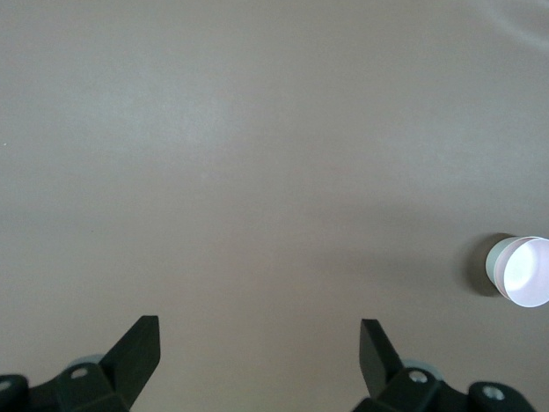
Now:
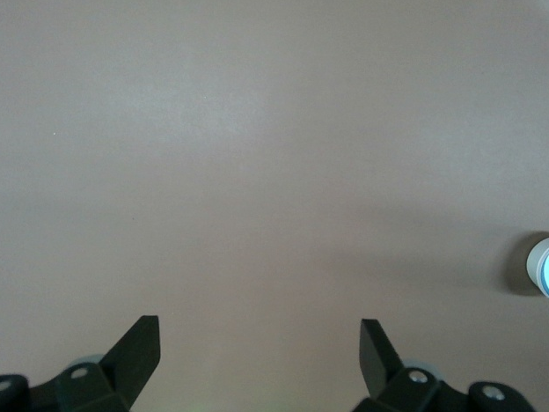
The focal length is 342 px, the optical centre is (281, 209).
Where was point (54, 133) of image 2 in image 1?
[4, 144]
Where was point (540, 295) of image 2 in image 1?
[499, 295]
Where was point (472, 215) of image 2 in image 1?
[432, 218]
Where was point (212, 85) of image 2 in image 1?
[171, 94]
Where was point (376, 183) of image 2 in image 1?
[338, 189]
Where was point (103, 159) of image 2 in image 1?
[58, 171]
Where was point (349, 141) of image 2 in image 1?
[311, 148]
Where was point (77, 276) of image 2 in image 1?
[33, 293]
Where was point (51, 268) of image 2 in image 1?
[4, 285]
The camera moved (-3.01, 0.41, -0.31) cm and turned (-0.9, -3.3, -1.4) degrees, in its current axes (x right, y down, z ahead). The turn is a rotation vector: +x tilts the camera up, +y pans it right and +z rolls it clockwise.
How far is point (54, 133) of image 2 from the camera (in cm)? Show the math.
In image 1: (4, 144)
Lens distortion: small
Without the rotation = (4, 144) rotated by (0.9, 3.3, 1.4) degrees = (36, 135)
Disparity in x = 36 - 54 = -18 px
Pixels from centre = 36 - 281 = -245 px
Depth = (focal length * move right - pixels from centre * move ahead) / disparity = (342 * (-3.01) - (-245) * (-0.31)) / (-18) = (-1029.42 - 75.95) / (-18) = -1105.37 / (-18) = 61.4 cm
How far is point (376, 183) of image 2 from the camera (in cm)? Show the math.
In image 1: (338, 189)
Lens distortion: small
Without the rotation = (338, 189) rotated by (0.9, 3.3, 1.4) degrees = (359, 185)
Disparity in x = 359 - 376 = -17 px
Pixels from centre = 359 - 281 = 78 px
Depth = (focal length * move right - pixels from centre * move ahead) / disparity = (342 * (-3.01) - 78 * (-0.31)) / (-17) = (-1029.42 - (-24.18)) / (-17) = -1005.24 / (-17) = 59.1 cm
